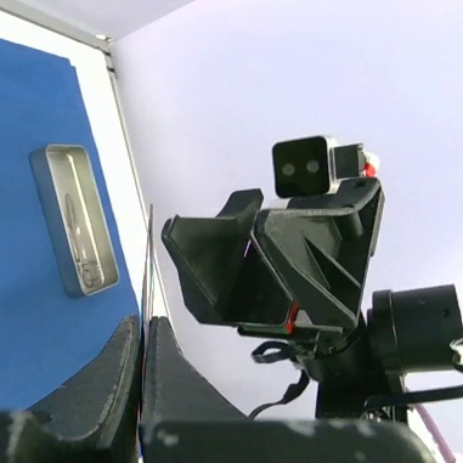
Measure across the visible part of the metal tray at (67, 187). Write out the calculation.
Actual size ≈ 20.9 cm
Opposite edges: (56, 145), (95, 293)
Size in pixels = sqrt((95 - 56)^2 + (293 - 145)^2) = 153 px
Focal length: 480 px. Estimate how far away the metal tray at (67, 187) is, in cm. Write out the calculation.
Distance = focal length * actual size / size in pixels = 480 * 20.9 / 153 = 65.6 cm
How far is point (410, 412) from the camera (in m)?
0.333
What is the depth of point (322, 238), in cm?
25.7
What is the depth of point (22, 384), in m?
0.531
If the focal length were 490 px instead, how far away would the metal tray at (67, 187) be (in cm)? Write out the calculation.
Distance = focal length * actual size / size in pixels = 490 * 20.9 / 153 = 66.9 cm
